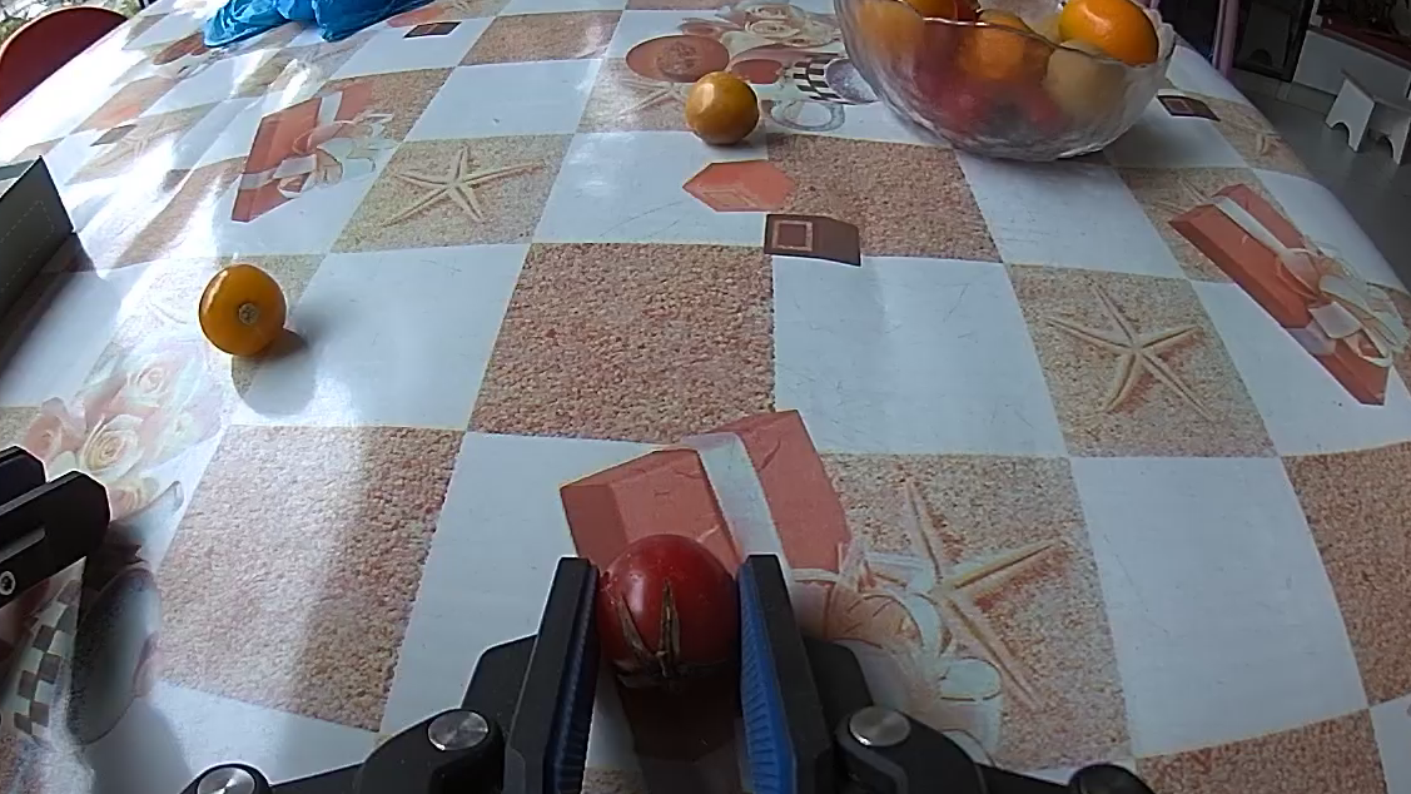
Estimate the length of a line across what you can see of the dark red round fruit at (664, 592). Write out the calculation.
True span ≈ 2.2 cm
Edges: (657, 535), (675, 679)
Span in pixels = √((675 − 657)² + (679 − 535)²) = 145 px
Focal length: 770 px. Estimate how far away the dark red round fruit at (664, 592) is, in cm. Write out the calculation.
Distance = focal length × true span / span in pixels = 770 × 2.2 / 145 = 11.7 cm
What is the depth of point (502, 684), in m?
0.089
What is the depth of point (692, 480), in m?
0.149
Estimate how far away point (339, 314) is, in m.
0.189
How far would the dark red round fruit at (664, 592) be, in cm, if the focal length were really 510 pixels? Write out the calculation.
Distance = focal length × true span / span in pixels = 510 × 2.2 / 145 = 7.7 cm
